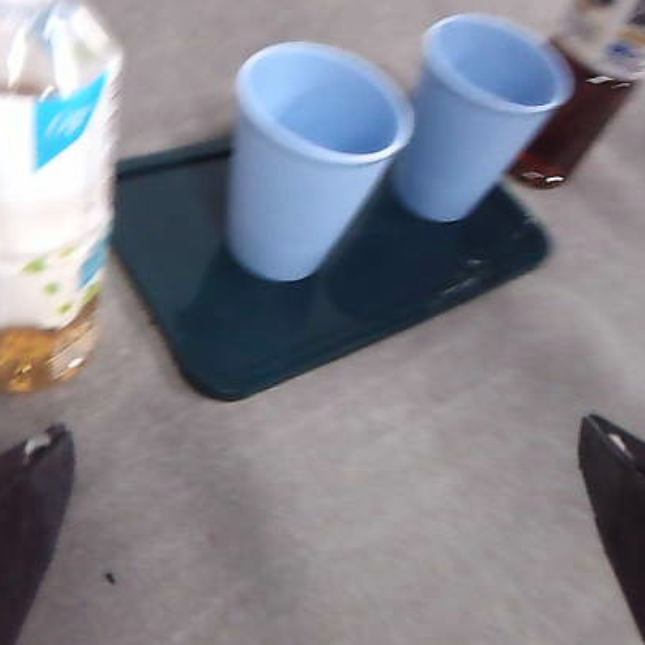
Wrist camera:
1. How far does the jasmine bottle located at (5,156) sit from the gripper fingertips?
0.149 meters
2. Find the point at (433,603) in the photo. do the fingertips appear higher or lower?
higher
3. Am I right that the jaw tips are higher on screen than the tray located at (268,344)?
no
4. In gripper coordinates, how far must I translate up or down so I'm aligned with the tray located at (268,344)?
down 0.101 meters
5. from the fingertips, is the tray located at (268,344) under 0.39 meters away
yes
